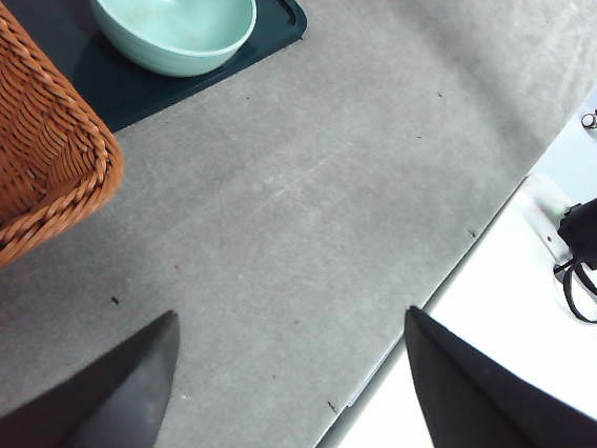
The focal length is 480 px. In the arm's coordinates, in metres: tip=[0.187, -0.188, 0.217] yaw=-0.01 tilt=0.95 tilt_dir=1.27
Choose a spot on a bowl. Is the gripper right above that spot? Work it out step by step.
Bowl: at (177, 15)
Where the gripper would land: (174, 419)
Offset right in the picture ~ -0.038 m
Offset up in the picture ~ 0.304 m
Picture right, in the arm's axes = (cos(yaw), sin(yaw)) = (cos(-0.01), sin(-0.01)) = (1.000, -0.010)
Picture up, in the arm's axes = (-sin(yaw), cos(yaw)) = (0.010, 1.000)
Move = offset right * picture right + offset up * picture up = -0.038 * (1.000, -0.010) + 0.304 * (0.010, 1.000) = (-0.035, 0.304) m
Target = tip + move = (0.187, -0.188) + (-0.035, 0.304) = (0.152, 0.116) m
Length of the move = sqrt((-0.035)**2 + 0.304**2) = 0.306 m
Lined up (within 0.02 m)? 0.306 >= 0.02, so no
